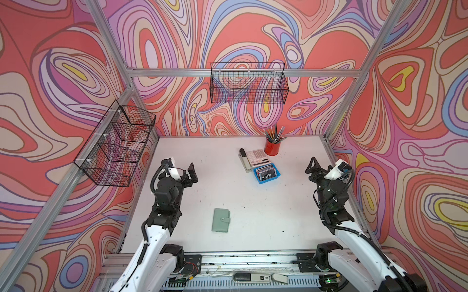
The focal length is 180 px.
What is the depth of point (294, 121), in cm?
120.9
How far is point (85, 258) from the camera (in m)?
0.66
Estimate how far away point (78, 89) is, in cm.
65.2
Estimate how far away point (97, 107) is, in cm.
73.7
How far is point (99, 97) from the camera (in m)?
0.75
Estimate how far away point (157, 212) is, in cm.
57.2
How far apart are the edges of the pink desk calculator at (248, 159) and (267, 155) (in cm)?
12.3
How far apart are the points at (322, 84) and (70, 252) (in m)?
1.34
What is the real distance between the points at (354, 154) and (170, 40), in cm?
112.9
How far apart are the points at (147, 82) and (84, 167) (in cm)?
56.2
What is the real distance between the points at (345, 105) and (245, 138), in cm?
65.0
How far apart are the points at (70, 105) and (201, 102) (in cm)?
60.9
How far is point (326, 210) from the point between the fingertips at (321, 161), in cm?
24.0
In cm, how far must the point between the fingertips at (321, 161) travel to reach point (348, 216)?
25.1
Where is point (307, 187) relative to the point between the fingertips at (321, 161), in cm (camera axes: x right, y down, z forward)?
2.8, 15.2, 21.8
